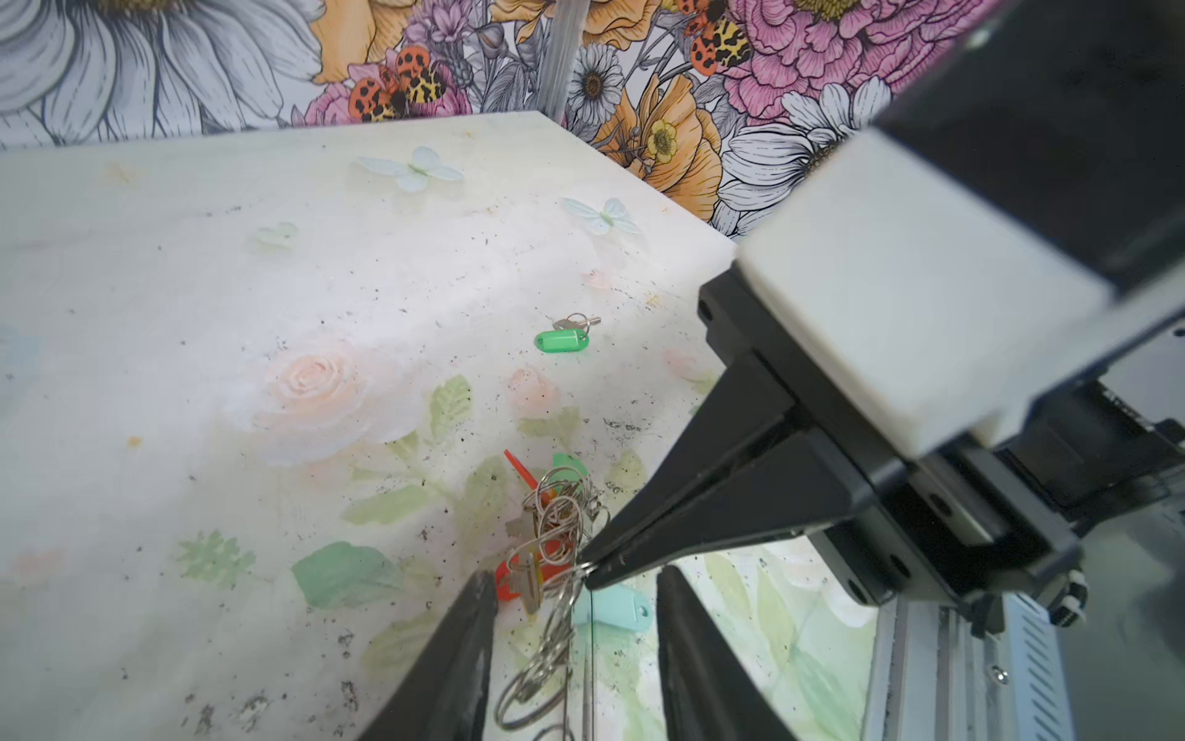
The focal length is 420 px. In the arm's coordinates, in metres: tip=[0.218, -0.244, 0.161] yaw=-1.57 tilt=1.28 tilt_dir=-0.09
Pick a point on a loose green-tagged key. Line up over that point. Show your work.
Loose green-tagged key: at (564, 338)
Where the gripper would land: (482, 714)
Offset right in the image ≈ 0.034 m
Offset up in the image ≈ 0.247 m
Image right, in the arm's axes = (cos(yaw), sin(yaw)) = (cos(-1.57), sin(-1.57)) = (0.001, -1.000)
Image up, in the arm's axes = (-sin(yaw), cos(yaw)) = (1.000, 0.001)
Move = offset right * image right + offset up * image up = 0.034 * (0.001, -1.000) + 0.247 * (1.000, 0.001) = (0.247, -0.034) m
Target = tip + move = (0.218, -0.244) + (0.247, -0.034) = (0.465, -0.278) m
Distance to move = sqrt(0.247^2 + (-0.034)^2) = 0.249 m
Already lined up (within 0.02 m)? 0.249 >= 0.02, so no
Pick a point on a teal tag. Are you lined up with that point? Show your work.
Teal tag: at (613, 609)
Where the gripper would land: (482, 714)
Offset right in the image ≈ 0.068 m
Offset up in the image ≈ 0.047 m
Image right, in the arm's axes = (cos(yaw), sin(yaw)) = (cos(-1.57), sin(-1.57)) = (0.001, -1.000)
Image up, in the arm's axes = (-sin(yaw), cos(yaw)) = (1.000, 0.001)
Move = offset right * image right + offset up * image up = 0.068 * (0.001, -1.000) + 0.047 * (1.000, 0.001) = (0.047, -0.068) m
Target = tip + move = (0.218, -0.244) + (0.047, -0.068) = (0.265, -0.312) m
Distance to move = sqrt(0.047^2 + (-0.068)^2) = 0.083 m
Lined up (within 0.02 m)? 0.083 >= 0.02, so no
